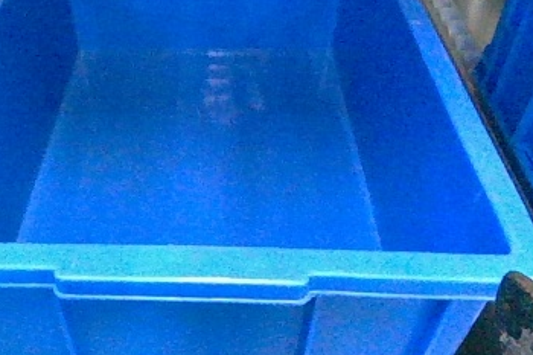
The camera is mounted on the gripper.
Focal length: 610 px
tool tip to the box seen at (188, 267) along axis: 145 mm.
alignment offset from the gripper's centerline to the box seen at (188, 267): Left by 8 mm; down by 122 mm.
